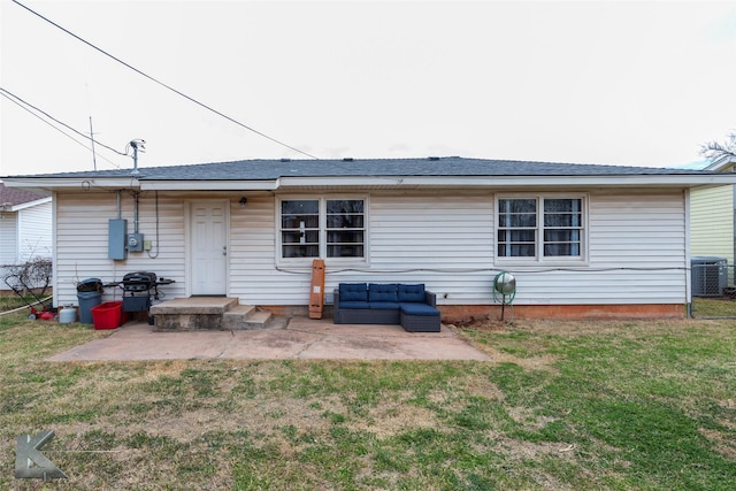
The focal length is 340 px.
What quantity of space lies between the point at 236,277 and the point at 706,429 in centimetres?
704

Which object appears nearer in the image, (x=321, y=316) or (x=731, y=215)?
(x=321, y=316)

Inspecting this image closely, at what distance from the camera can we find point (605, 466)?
2312 millimetres

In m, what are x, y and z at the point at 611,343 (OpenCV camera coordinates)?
(3.82, 1.54, 5.38)

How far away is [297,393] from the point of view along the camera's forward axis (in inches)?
136

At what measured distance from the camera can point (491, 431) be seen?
2758 millimetres

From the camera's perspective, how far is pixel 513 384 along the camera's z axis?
3.71m

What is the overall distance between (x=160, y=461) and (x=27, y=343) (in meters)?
4.83

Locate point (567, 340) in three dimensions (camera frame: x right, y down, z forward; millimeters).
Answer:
(3208, 1535, 5512)

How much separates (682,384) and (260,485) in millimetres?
4364

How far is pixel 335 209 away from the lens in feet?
23.9

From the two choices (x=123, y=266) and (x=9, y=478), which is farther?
(x=123, y=266)

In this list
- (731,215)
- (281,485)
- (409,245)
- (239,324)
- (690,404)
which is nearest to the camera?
(281,485)

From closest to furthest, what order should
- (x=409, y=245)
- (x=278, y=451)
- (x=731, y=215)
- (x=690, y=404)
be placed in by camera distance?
(x=278, y=451) → (x=690, y=404) → (x=409, y=245) → (x=731, y=215)

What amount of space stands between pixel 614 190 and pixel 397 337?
18.2ft

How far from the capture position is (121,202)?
23.1ft

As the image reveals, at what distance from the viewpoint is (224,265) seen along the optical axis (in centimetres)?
723

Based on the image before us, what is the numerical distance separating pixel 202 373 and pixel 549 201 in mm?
7018

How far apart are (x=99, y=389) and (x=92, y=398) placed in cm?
24

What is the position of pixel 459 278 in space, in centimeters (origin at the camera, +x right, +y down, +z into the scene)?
(191, 70, 718)

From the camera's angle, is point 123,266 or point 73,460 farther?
point 123,266

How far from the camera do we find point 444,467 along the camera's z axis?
228 centimetres

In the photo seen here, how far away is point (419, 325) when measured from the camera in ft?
19.8
